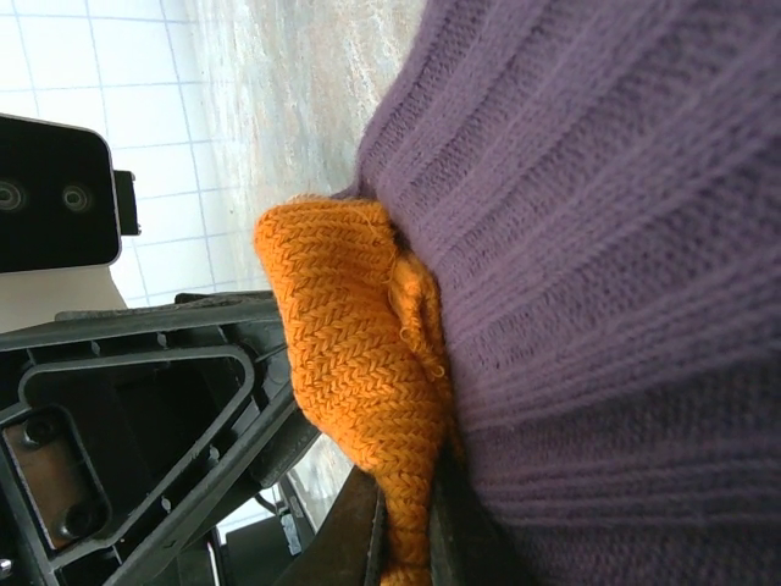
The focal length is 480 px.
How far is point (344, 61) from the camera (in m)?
0.12
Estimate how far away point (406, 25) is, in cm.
9.1
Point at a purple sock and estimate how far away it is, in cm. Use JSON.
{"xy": [610, 244], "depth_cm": 5.3}
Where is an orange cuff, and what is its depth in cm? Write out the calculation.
Position in the image: (354, 330)
Edges: (300, 408), (446, 369)
Size in pixels = √((446 - 300)² + (408 - 369)²) = 151 px
Physical size ≈ 2.6 cm
Distance from the camera = focal length × physical size / size in pixels = 480 × 2.6 / 151 = 8.3 cm
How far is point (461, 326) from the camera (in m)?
0.08
